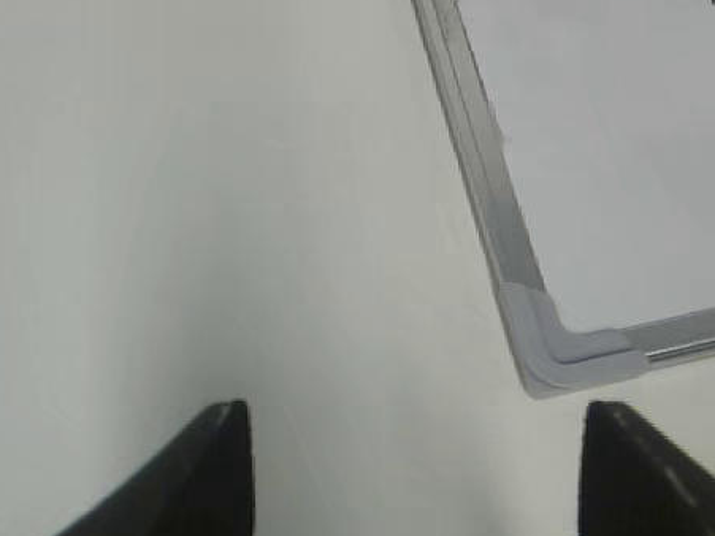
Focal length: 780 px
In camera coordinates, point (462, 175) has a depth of 0.342 m.
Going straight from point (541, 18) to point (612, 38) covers 0.035 m.
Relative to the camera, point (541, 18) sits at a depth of 0.366 m.
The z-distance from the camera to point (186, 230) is 0.343 m.
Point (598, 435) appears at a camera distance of 0.104 m.
